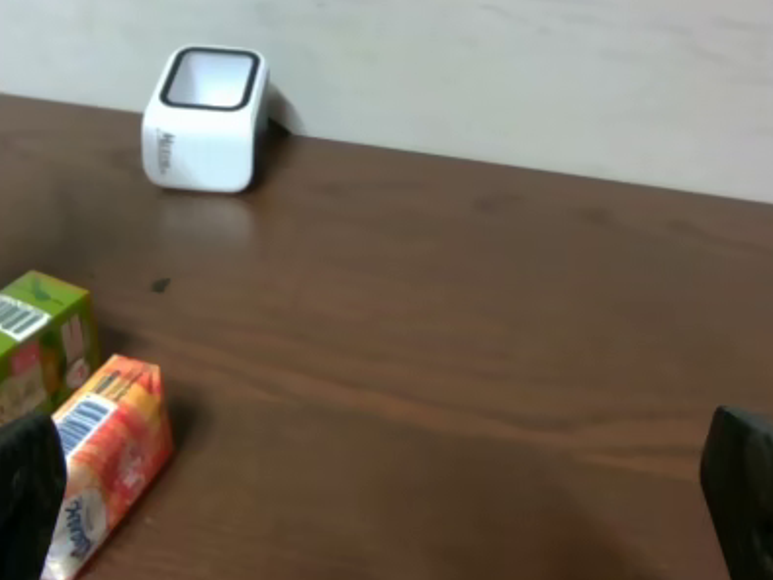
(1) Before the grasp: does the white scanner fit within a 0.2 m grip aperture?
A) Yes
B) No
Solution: A
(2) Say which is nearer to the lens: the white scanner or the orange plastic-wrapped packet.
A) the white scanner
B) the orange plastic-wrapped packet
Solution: B
